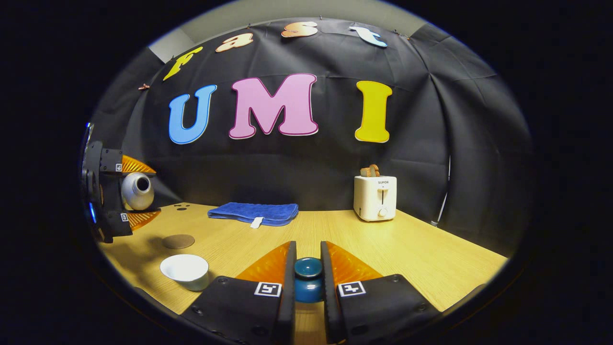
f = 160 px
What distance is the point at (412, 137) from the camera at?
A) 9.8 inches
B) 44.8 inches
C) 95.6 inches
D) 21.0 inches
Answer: D
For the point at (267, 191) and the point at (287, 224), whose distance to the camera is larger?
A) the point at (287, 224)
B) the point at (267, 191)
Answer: B
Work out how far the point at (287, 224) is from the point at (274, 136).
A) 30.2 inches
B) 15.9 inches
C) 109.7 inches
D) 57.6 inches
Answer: B
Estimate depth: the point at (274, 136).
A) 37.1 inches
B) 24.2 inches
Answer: B
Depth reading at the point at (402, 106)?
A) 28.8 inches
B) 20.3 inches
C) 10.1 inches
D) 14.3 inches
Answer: B
